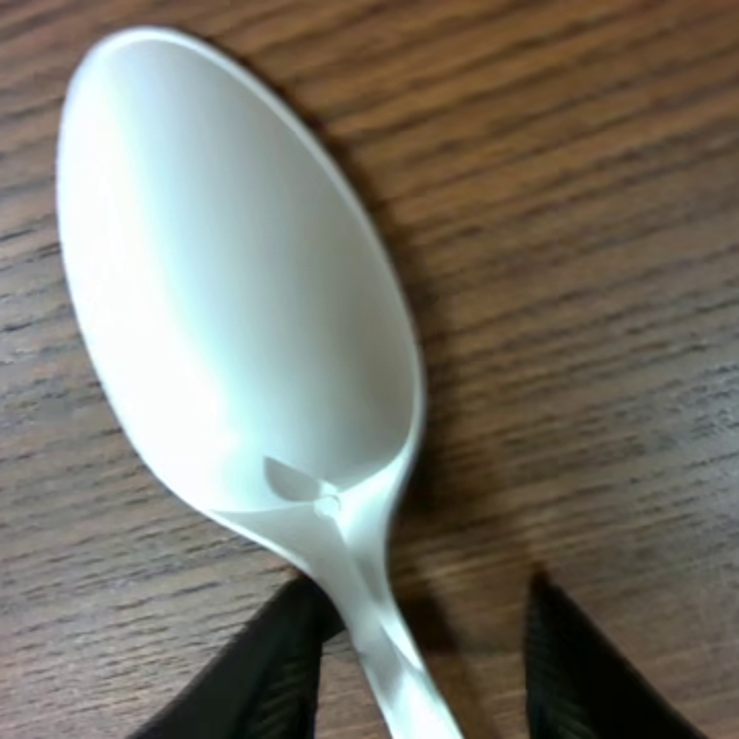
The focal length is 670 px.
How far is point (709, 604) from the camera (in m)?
0.095
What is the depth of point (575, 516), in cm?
9.0
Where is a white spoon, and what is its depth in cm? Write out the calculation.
Location: (247, 327)
Edges: (133, 446), (413, 334)
Size in the image = √((413 − 133)² + (446 − 334)²) = 302 px
Physical size ≈ 3.8 cm
Depth = focal length × physical size / size in the image = 670 × 3.8 / 302 = 8.4 cm
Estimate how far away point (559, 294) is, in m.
0.079
